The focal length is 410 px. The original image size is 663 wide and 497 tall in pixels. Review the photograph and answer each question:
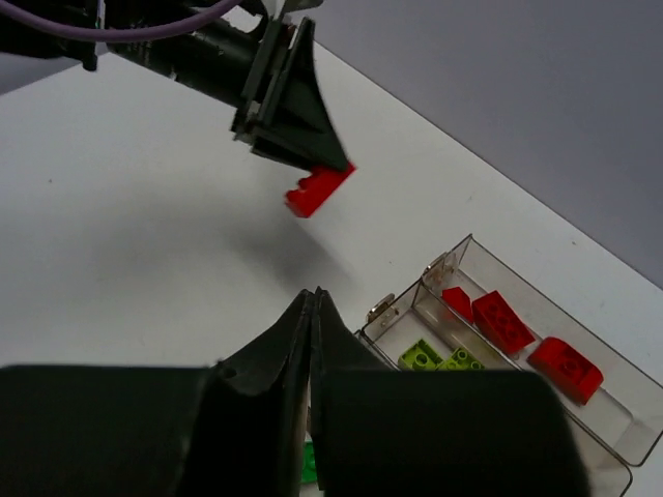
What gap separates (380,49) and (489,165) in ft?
0.81

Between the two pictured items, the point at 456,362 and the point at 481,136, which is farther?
the point at 481,136

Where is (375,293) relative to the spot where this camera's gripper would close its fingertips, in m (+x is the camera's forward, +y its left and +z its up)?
(0.311, -0.056, -0.028)

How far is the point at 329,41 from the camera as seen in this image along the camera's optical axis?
0.71 meters

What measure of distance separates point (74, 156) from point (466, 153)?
0.57m

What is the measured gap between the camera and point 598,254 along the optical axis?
0.48 meters

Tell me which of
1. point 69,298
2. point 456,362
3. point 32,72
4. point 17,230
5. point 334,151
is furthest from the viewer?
point 32,72

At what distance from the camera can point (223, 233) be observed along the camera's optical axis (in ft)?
1.67

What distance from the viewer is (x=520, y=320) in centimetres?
41.2

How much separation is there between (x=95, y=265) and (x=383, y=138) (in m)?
0.42

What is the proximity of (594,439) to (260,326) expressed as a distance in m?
0.32

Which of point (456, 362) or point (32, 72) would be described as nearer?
point (456, 362)

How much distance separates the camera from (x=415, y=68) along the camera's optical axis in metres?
0.58

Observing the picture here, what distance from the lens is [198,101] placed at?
647 mm

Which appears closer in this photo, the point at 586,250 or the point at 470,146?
the point at 586,250

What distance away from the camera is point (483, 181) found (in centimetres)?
54.4

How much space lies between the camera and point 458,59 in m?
0.51

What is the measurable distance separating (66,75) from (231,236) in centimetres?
47.9

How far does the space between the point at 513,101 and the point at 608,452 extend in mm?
378

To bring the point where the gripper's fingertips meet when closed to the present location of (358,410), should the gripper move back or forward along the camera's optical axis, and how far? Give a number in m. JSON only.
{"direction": "back", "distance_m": 0.118}

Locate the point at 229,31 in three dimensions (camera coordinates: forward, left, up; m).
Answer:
(0.306, 0.078, 0.170)

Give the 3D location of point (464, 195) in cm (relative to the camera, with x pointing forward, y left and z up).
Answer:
(53.3, -17.5, 7.8)

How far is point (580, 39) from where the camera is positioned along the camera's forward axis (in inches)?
15.23

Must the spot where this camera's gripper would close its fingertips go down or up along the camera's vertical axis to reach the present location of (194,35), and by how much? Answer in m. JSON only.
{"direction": "up", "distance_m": 0.178}

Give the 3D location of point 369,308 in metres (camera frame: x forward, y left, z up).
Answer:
(0.451, -0.041, -0.059)

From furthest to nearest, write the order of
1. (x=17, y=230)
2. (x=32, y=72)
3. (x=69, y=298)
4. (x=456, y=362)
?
(x=32, y=72) > (x=17, y=230) > (x=69, y=298) > (x=456, y=362)

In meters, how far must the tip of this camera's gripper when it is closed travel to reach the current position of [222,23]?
0.26
